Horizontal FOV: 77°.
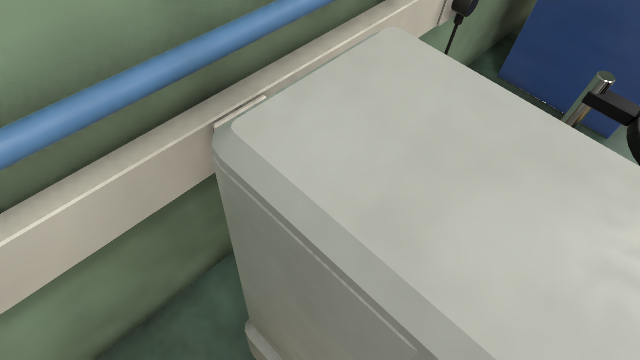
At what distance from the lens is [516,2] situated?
1035 millimetres

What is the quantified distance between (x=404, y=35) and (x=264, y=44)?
0.199 m

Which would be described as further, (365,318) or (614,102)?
(614,102)

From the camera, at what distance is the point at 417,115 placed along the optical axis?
24.5 centimetres

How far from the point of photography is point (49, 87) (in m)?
0.302

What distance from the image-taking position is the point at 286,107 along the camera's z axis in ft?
0.792

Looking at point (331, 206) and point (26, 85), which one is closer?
point (331, 206)

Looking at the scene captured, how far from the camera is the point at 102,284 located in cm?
49.3

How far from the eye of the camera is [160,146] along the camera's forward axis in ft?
1.258

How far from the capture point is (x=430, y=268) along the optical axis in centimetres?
18.6

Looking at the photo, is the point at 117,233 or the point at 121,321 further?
the point at 121,321

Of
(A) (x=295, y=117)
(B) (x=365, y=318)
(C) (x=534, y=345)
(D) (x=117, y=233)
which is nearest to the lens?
(C) (x=534, y=345)

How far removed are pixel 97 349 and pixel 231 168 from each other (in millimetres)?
503

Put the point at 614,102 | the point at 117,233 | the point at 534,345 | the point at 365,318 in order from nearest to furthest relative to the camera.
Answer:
the point at 534,345 → the point at 365,318 → the point at 117,233 → the point at 614,102

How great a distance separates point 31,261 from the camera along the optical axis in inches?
13.70

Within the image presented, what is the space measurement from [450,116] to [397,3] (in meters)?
0.376

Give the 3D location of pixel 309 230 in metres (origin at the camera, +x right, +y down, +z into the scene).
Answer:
(-0.005, 0.025, 0.204)

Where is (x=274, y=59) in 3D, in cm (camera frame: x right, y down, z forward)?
(-5.3, -14.0, 47.2)

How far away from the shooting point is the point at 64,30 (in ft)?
0.936

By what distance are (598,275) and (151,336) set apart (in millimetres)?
593

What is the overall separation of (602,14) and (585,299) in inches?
32.81

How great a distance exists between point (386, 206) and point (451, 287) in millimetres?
49

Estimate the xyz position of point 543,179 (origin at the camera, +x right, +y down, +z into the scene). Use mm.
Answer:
(122, 0, 222)
